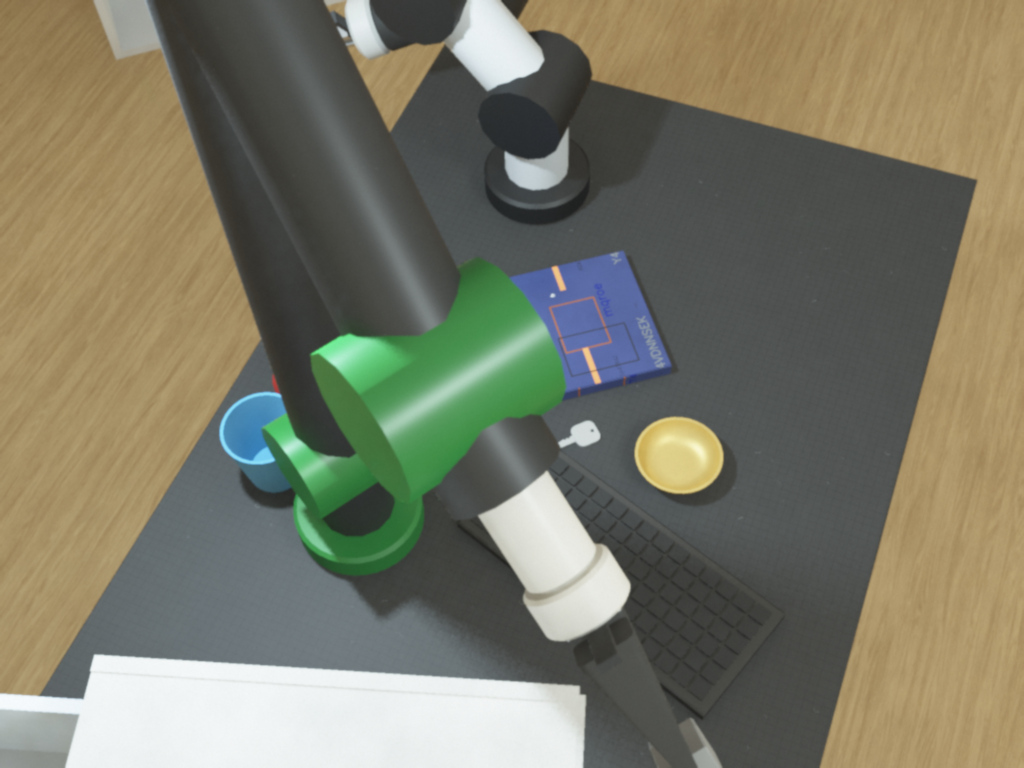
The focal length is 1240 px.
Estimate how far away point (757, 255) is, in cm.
142.1
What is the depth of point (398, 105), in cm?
264.2
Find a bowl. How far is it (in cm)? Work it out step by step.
Pixel: (678, 455)
Endpoints: (635, 455), (722, 455)
Apparent size = 722 − 635 = 87 px
Real size ≈ 8.8 cm
Depth = focal length × real size / apparent size = 1240 × 8.8 / 87 = 125.4 cm
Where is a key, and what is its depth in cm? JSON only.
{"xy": [582, 435], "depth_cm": 129.4}
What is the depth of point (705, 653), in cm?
114.6
